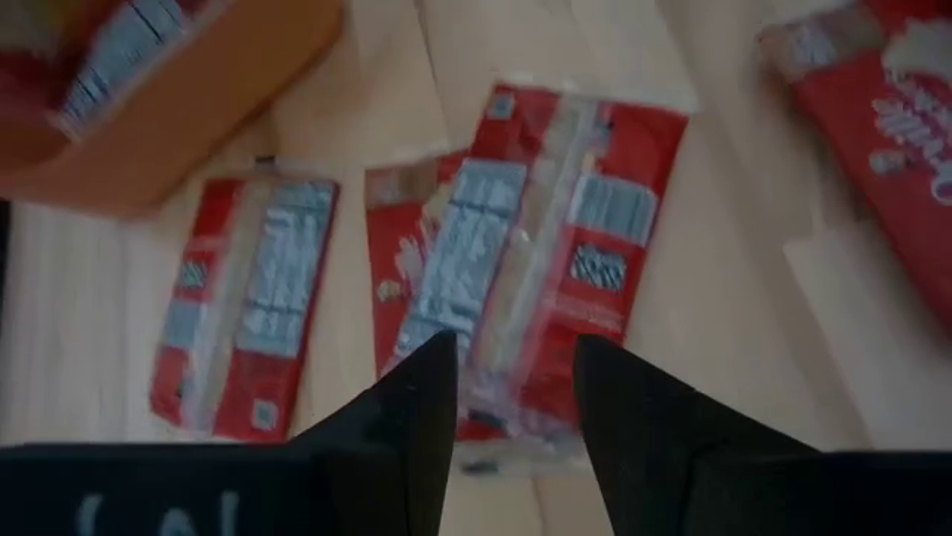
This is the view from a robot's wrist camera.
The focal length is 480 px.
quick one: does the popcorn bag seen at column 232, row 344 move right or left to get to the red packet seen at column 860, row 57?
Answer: right
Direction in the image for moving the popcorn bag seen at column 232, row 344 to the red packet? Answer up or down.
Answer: up
